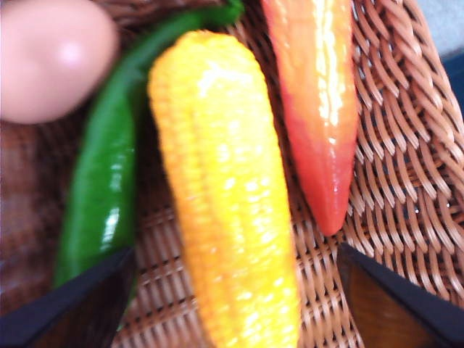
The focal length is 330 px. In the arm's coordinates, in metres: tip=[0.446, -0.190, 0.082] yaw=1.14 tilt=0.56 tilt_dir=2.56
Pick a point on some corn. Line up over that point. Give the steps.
Corn: at (208, 92)
Going straight down, the gripper lands at: (240, 253)
Gap right in the image ~ -0.012 m
Gap up in the image ~ 0.058 m
Image right, in the arm's axes = (cos(yaw), sin(yaw)) = (cos(1.14), sin(1.14)) = (0.418, 0.909)
Image up, in the arm's axes = (-sin(yaw), cos(yaw)) = (-0.909, 0.418)
Move = gap right * image right + gap up * image up = -0.012 * (0.418, 0.909) + 0.058 * (-0.909, 0.418) = (-0.058, 0.013) m
Goal = tip + move = (0.446, -0.190) + (-0.058, 0.013) = (0.388, -0.177) m
Length of the move = sqrt((-0.058)**2 + 0.013**2) = 0.059 m
Already lined up (within 0.02 m)? 0.059 >= 0.02, so no
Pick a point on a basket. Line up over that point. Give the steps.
Basket: at (404, 221)
Going straight down, the gripper lands at: (240, 253)
Gap right in the image ~ 0.073 m
Gap up in the image ~ 0.013 m
Image right, in the arm's axes = (cos(yaw), sin(yaw)) = (cos(1.14), sin(1.14)) = (0.418, 0.909)
Image up, in the arm's axes = (-sin(yaw), cos(yaw)) = (-0.909, 0.418)
Move = gap right * image right + gap up * image up = 0.073 * (0.418, 0.909) + 0.013 * (-0.909, 0.418) = (0.019, 0.072) m
Goal = tip + move = (0.446, -0.190) + (0.019, 0.072) = (0.465, -0.118) m
Length of the move = sqrt(0.019**2 + 0.072**2) = 0.074 m
Already lined up (within 0.02 m)? 0.074 >= 0.02, so no
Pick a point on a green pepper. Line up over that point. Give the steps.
Green pepper: at (98, 228)
Going straight down, the gripper lands at: (240, 253)
Gap right in the image ~ -0.054 m
Gap up in the image ~ 0.010 m
Image right, in the arm's axes = (cos(yaw), sin(yaw)) = (cos(1.14), sin(1.14)) = (0.418, 0.909)
Image up, in the arm's axes = (-sin(yaw), cos(yaw)) = (-0.909, 0.418)
Move = gap right * image right + gap up * image up = -0.054 * (0.418, 0.909) + 0.010 * (-0.909, 0.418) = (-0.032, -0.045) m
Goal = tip + move = (0.446, -0.190) + (-0.032, -0.045) = (0.414, -0.235) m
Length of the move = sqrt((-0.032)**2 + (-0.045)**2) = 0.055 m
Already lined up (within 0.02 m)? 0.055 >= 0.02, so no
